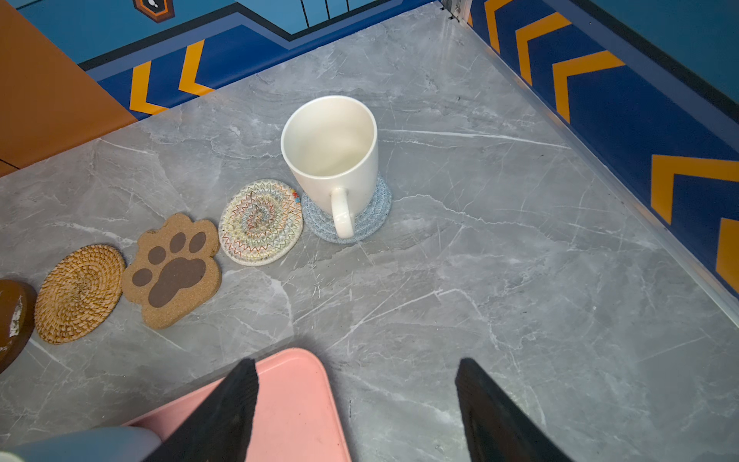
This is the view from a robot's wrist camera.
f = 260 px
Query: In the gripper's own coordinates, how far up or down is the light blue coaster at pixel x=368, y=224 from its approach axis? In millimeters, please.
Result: Move the gripper 45 millimeters down.
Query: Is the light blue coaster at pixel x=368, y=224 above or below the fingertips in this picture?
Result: In the picture, the light blue coaster at pixel x=368, y=224 is above the fingertips.
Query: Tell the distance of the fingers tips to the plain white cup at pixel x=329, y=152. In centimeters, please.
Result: Close to 21.5 centimeters.
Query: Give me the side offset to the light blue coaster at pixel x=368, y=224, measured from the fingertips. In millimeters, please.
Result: That's 12 millimeters right.
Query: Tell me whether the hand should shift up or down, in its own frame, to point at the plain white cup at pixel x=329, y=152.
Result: Go up.
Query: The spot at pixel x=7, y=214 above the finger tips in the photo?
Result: Yes.
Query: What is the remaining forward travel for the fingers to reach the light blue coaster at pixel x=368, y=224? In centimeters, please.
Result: 20.0 centimeters from the fingertips.
